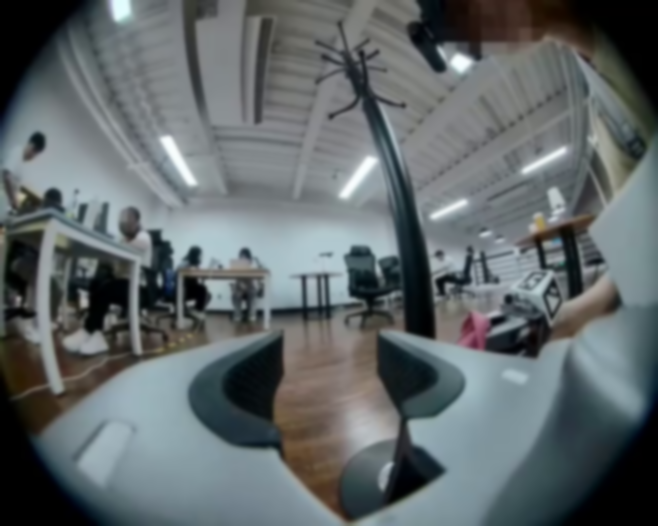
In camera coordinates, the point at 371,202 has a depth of 4.4 m.
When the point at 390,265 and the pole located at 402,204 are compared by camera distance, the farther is the point at 390,265.
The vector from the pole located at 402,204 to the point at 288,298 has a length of 3.3 m.
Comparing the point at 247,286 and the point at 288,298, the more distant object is the point at 288,298.
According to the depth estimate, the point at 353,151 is 2.6 m from the camera.
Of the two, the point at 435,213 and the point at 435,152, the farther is the point at 435,213.
